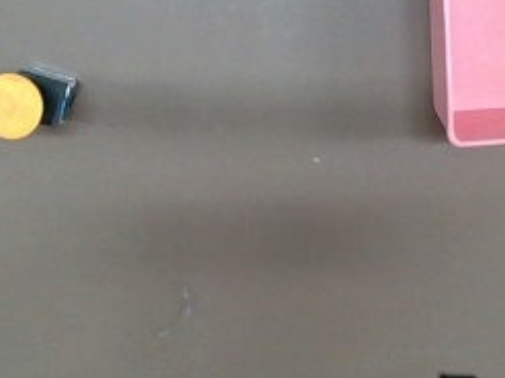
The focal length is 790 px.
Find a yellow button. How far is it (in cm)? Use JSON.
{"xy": [11, 109], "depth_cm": 45.8}
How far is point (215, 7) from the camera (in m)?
0.53
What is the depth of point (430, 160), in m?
0.55
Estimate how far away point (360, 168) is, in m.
0.55
